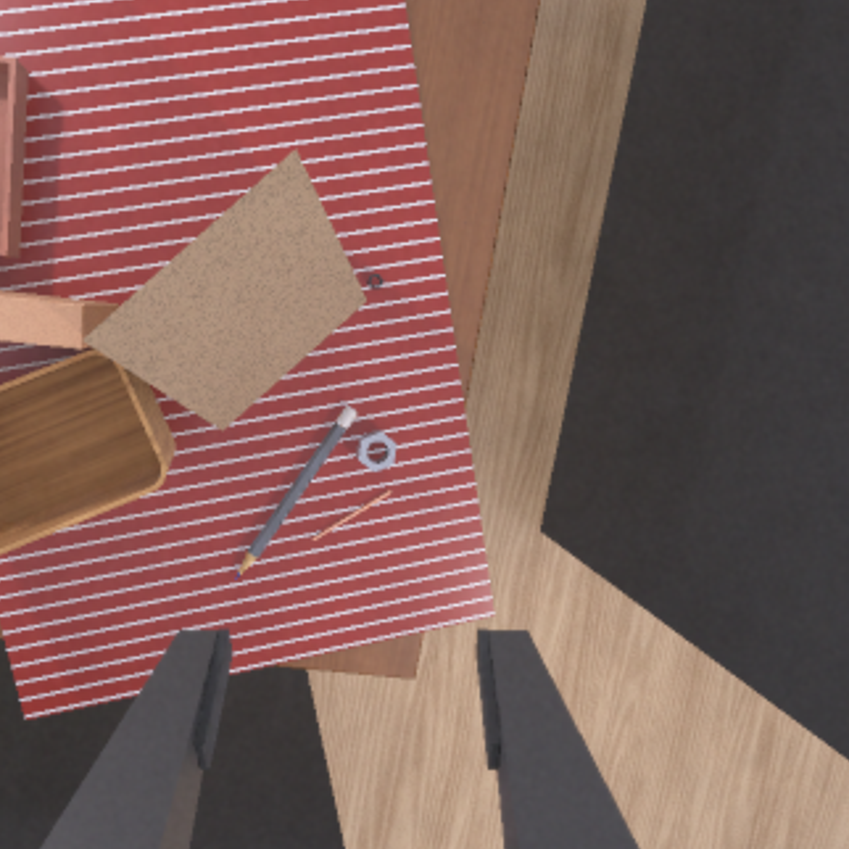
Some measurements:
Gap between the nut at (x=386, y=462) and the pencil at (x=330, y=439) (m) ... 0.012
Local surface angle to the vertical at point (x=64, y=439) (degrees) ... 90
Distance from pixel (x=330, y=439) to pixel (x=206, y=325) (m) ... 0.160
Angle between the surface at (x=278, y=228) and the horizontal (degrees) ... 63
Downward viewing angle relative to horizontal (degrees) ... 75
